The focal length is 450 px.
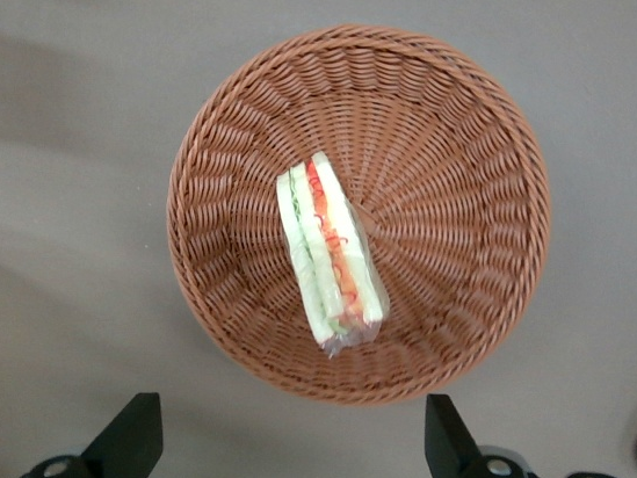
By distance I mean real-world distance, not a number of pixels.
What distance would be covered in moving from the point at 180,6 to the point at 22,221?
0.24m

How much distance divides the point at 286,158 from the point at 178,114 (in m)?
0.10

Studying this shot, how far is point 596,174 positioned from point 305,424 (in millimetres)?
349

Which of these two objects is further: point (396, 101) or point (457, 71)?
point (396, 101)

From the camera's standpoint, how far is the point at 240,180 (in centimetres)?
38.8

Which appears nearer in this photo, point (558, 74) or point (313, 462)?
point (558, 74)

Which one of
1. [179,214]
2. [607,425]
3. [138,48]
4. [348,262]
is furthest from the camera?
[607,425]

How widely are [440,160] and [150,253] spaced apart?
27.0 cm

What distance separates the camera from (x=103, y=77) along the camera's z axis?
39.4 cm

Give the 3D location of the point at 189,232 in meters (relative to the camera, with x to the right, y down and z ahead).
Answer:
(-0.102, -0.005, 0.362)

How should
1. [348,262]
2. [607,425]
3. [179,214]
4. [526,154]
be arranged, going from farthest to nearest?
[607,425]
[179,214]
[526,154]
[348,262]

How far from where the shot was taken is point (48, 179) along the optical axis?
1.349 feet

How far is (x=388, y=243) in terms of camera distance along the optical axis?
383 millimetres

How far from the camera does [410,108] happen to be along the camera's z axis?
0.37 metres

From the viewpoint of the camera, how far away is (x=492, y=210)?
14.45 inches

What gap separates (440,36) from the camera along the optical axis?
0.37m

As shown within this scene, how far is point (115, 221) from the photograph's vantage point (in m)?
0.41

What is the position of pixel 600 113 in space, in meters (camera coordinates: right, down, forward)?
(0.235, -0.105, 0.370)

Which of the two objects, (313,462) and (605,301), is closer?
(605,301)

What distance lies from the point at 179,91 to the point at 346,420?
0.34 m

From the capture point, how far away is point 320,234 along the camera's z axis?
12.39 inches

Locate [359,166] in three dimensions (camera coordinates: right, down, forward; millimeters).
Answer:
(34, -60, 376)

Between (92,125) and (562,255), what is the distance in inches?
16.88
